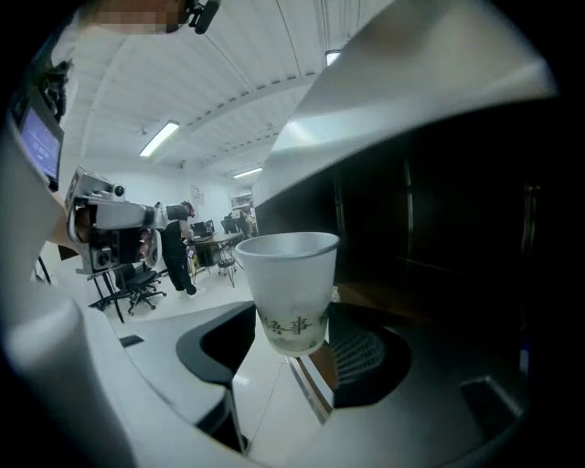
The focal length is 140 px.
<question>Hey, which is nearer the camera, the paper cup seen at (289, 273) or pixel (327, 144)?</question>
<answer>The paper cup seen at (289, 273)</answer>
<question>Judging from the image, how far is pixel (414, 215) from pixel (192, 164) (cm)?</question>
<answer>460.5 centimetres</answer>
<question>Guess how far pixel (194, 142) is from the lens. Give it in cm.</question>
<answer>223.5 centimetres</answer>
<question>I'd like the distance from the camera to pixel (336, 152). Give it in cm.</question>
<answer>8.9 centimetres</answer>
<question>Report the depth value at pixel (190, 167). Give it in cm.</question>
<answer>307.2 centimetres</answer>
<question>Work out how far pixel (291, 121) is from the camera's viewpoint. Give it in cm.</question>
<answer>13.7 centimetres</answer>
